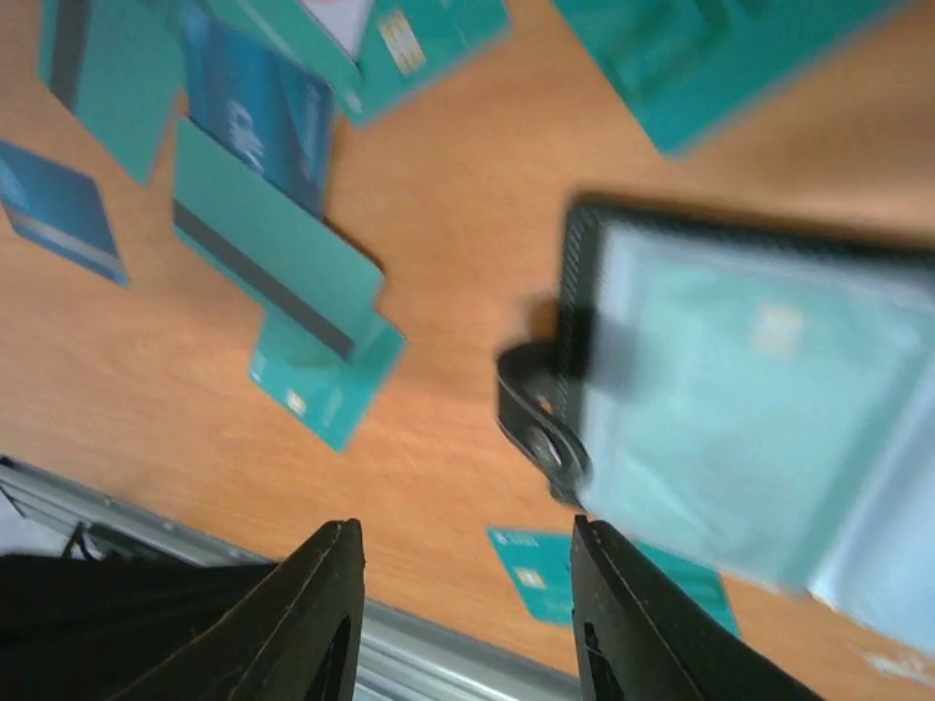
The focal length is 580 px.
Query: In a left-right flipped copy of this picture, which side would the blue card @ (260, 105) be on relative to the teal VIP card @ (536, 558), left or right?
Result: right
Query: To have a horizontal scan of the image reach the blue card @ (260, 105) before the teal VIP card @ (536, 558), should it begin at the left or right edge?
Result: left
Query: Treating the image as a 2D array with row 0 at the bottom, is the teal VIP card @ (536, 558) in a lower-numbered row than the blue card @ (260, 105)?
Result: yes
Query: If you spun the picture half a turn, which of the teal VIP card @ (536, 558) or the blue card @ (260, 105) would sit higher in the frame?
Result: the teal VIP card
